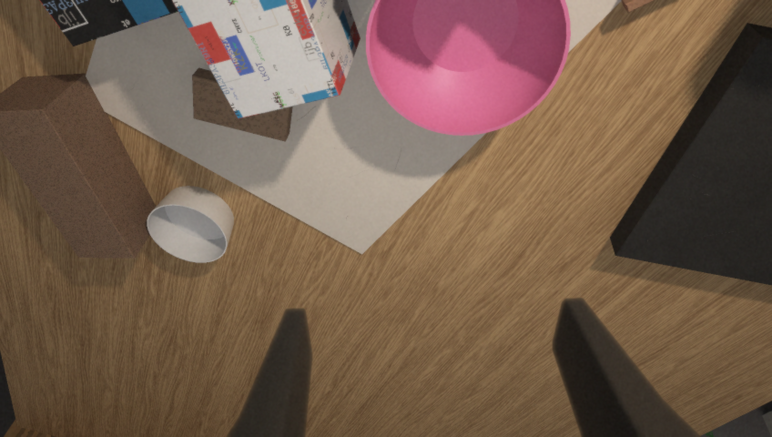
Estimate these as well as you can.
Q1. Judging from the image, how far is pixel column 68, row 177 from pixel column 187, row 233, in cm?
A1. ~15.3 cm

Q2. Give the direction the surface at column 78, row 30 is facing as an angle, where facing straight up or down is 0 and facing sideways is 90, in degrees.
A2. ~0°

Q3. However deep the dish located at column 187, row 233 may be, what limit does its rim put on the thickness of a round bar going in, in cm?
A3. ~8.5 cm

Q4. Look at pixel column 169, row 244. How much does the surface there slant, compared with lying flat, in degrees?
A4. ~84°

